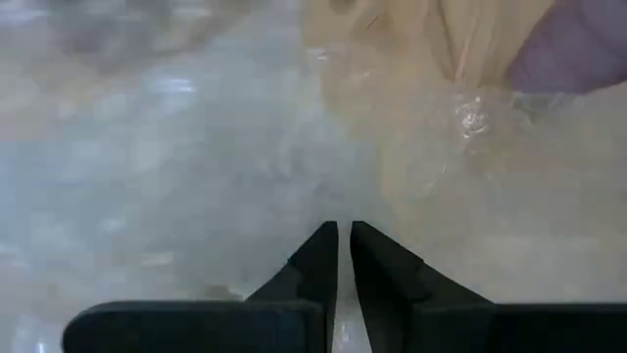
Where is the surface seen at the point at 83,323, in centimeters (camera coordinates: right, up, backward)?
(-2.6, -1.6, -3.5)

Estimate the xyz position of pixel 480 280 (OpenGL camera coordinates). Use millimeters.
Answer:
(118, -73, -226)

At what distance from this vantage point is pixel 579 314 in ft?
0.114

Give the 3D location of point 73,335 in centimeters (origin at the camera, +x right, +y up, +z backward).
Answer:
(-2.7, -1.7, -3.5)

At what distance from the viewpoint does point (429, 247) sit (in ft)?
0.744

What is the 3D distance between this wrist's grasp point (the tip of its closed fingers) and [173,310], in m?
0.079

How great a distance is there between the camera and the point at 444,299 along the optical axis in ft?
0.191

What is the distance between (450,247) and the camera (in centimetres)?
22.9

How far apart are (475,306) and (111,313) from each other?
4.3cm

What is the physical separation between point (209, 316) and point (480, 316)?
0.104 feet

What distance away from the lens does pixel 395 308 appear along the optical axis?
6.5 centimetres

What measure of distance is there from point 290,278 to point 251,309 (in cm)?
3.3

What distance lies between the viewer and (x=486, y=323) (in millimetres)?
37

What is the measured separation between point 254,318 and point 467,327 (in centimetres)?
2.7

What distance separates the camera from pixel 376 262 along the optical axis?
77mm

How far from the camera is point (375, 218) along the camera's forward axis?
22.4cm

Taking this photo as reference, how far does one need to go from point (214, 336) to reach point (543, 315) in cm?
3.7

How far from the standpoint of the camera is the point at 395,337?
0.066m
